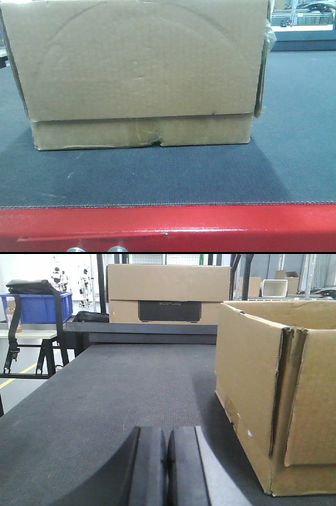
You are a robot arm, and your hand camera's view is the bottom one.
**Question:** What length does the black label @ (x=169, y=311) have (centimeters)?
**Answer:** about 24.2 cm

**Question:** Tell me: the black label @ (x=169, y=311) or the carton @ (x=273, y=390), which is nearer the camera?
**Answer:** the carton

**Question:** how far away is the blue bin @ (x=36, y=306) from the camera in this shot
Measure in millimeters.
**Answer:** about 1499 mm

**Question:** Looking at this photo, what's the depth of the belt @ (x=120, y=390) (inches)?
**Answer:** about 23.3 in

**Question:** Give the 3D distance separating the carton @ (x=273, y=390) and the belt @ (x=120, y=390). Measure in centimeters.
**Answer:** about 38.9 cm

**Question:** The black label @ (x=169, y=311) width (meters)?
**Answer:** about 0.074 m

